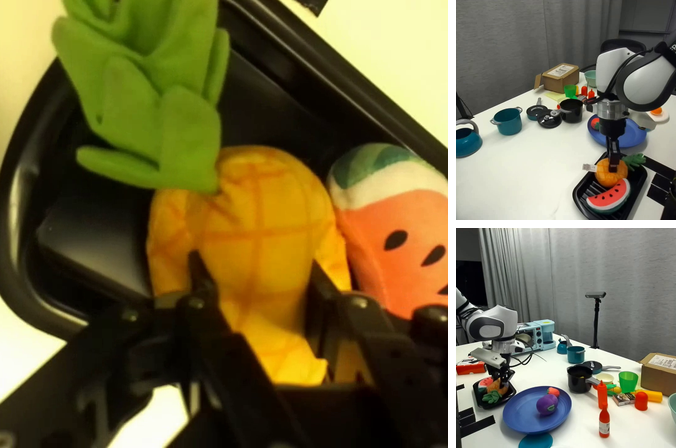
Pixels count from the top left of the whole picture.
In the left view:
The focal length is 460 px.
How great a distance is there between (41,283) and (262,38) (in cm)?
12.6

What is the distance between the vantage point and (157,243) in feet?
0.520

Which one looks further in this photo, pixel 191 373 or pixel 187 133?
pixel 187 133

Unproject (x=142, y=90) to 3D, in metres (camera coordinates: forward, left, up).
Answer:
(0.130, 0.023, 0.038)

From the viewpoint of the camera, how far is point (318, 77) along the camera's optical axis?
0.622ft

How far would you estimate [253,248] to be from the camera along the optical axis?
5.69 inches

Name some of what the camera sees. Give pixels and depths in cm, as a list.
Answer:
- watermelon (417, 248): 17.9 cm
- black tray (273, 106): 20.5 cm
- orange-yellow pineapple (261, 205): 14.7 cm

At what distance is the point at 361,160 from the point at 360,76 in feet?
0.122

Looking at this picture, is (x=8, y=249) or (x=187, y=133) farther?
(x=8, y=249)

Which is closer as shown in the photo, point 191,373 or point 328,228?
point 191,373

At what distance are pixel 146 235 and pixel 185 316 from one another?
74 millimetres

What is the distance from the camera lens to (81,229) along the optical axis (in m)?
0.174

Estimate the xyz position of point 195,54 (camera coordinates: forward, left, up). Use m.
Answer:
(0.130, 0.008, 0.048)

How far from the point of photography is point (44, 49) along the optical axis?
17.0cm

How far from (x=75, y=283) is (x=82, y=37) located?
0.306ft

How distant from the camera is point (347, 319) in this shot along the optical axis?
5.14 inches

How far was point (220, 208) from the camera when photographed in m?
0.146

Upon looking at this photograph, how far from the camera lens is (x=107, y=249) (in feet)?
0.591
